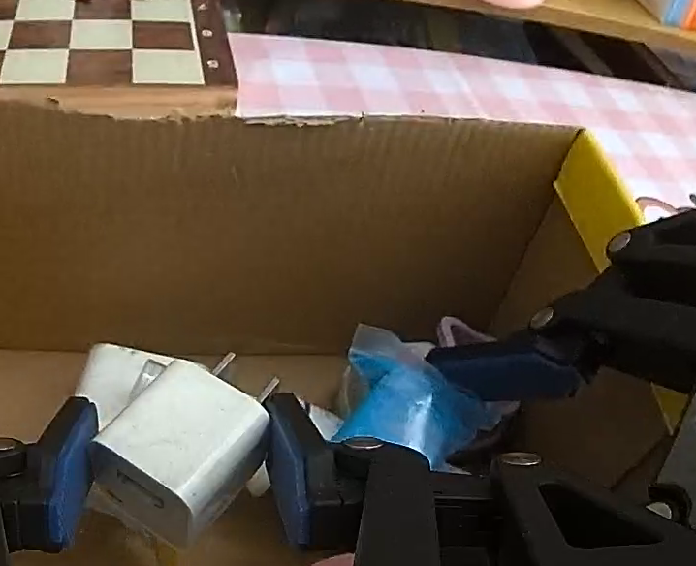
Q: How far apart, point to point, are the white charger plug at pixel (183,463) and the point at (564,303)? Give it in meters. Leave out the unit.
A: 0.096
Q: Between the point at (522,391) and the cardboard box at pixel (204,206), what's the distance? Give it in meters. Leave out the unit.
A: 0.106
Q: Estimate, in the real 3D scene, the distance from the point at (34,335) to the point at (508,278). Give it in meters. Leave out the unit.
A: 0.171
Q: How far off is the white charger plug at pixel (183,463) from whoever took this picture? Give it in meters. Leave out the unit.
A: 0.124
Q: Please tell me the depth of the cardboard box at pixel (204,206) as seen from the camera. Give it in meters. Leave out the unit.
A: 0.212
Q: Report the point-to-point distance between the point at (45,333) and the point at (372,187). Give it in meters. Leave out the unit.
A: 0.126
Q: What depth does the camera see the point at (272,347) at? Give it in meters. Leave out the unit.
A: 0.265
